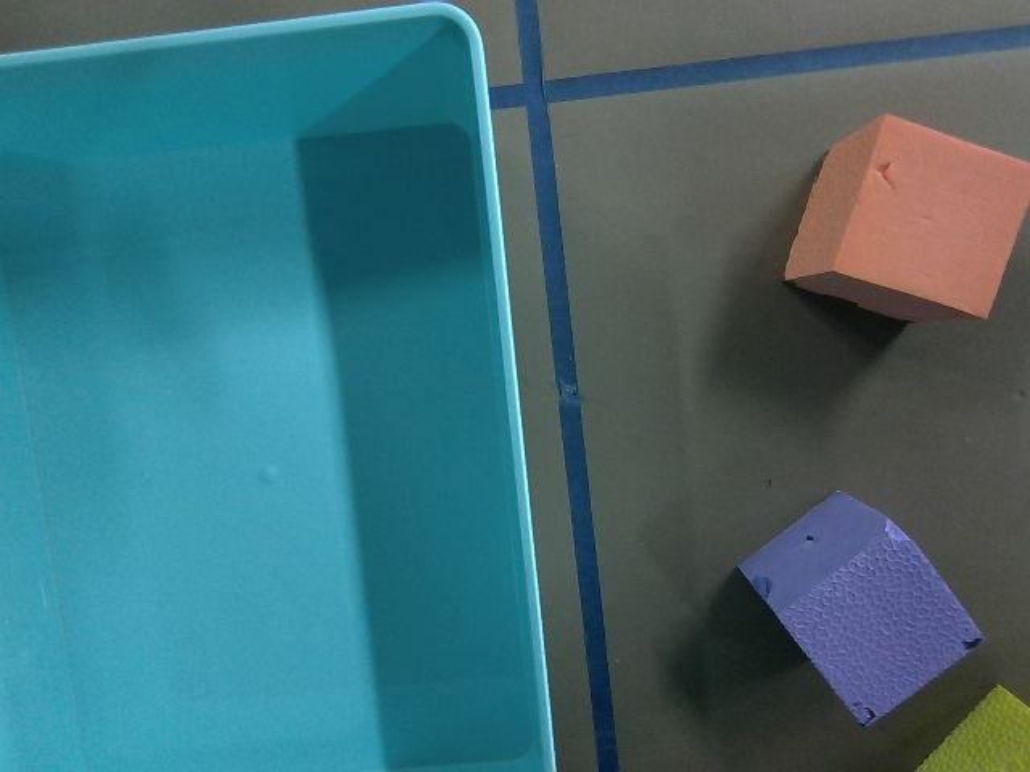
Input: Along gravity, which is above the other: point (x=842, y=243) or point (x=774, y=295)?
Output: Point (x=842, y=243).
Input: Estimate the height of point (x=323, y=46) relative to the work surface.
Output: 9.1 cm.
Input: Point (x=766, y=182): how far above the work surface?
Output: 0.0 cm.
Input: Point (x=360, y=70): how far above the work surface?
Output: 6.8 cm.
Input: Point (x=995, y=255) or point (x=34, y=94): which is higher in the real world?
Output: Point (x=34, y=94).
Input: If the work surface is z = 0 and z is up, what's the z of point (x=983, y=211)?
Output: 5.9 cm.
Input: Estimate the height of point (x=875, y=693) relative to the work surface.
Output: 5.9 cm.
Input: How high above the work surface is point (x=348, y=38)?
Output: 9.6 cm.
